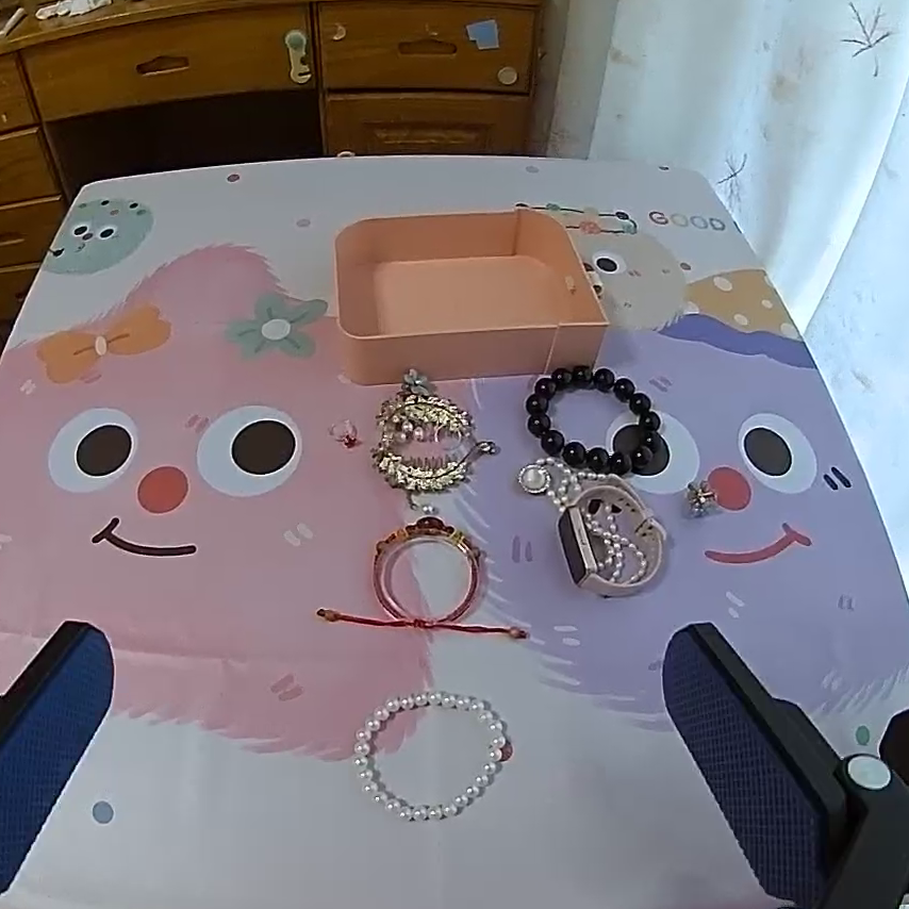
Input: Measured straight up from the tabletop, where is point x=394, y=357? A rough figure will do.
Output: 3 cm.
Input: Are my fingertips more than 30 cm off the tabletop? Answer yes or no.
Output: No.
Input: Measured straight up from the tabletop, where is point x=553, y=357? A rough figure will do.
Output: 2 cm.
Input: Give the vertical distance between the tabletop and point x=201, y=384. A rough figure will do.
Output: 0 cm.
